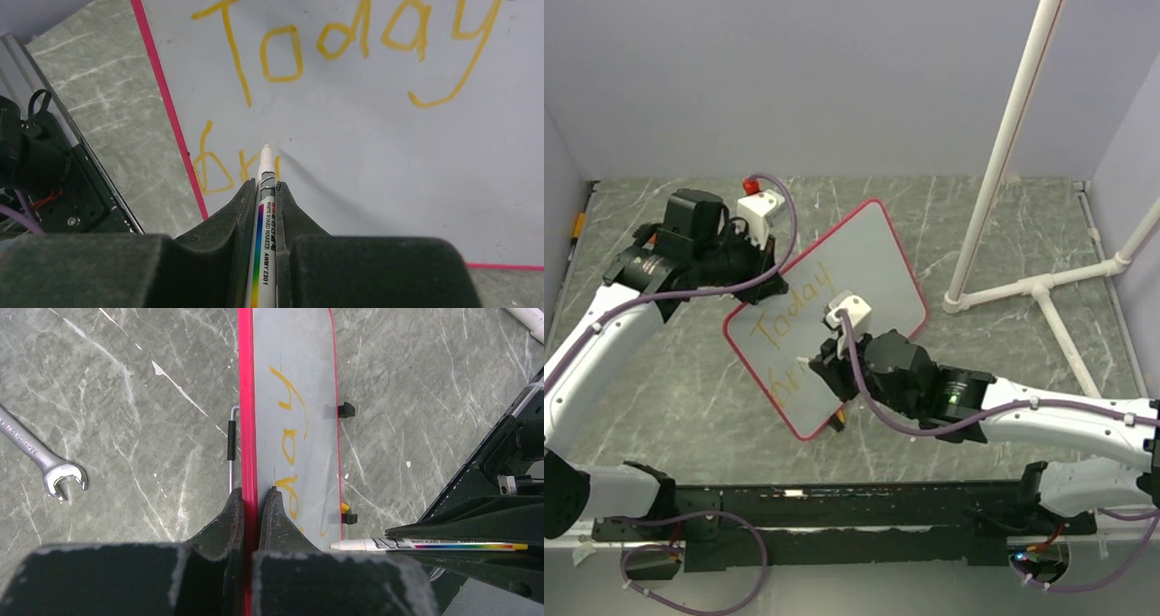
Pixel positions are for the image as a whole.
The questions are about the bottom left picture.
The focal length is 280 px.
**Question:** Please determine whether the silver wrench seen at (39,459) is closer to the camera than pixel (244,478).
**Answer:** No.

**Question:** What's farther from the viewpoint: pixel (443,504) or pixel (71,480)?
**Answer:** pixel (443,504)

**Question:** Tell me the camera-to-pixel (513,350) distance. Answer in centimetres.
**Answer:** 48.1

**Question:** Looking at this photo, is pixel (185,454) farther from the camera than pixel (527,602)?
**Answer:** No.

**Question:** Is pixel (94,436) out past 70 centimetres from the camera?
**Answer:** No.

